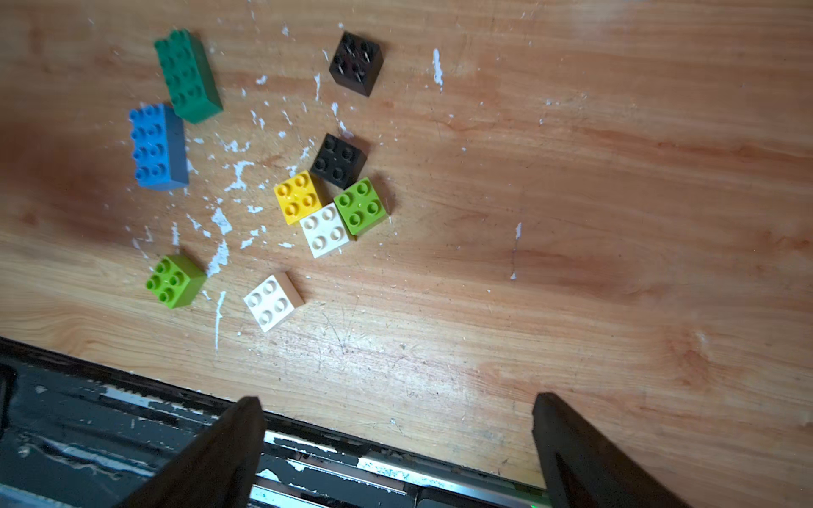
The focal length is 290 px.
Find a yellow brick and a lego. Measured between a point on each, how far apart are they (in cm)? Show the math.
Yellow brick: at (297, 196), depth ~ 22.9 cm
Lego: at (182, 53), depth ~ 24.3 cm
Offset in the image plane ~ 15.6 cm
Depth offset = 24.3 - 22.9 = 1.4 cm
Total distance = sqrt(offset in the image plane**2 + depth offset**2) = sqrt(15.6**2 + 1.4**2) = 15.7 cm
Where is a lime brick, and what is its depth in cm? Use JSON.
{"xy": [176, 281], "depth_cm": 23.7}
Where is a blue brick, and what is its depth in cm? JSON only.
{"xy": [159, 155], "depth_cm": 24.2}
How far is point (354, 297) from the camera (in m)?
0.241
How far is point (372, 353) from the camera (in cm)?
23.8
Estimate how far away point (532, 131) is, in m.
0.225
